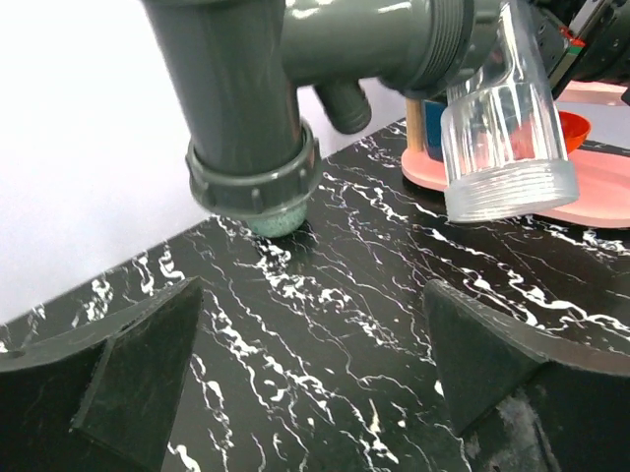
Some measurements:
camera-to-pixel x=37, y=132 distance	20.3 in
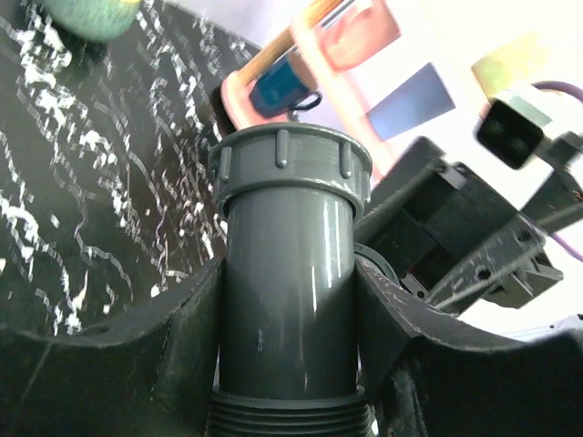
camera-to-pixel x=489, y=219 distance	9.2 in
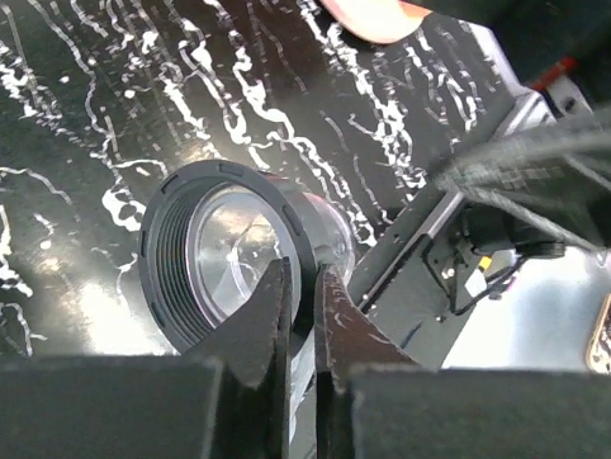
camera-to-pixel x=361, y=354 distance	3.2 in
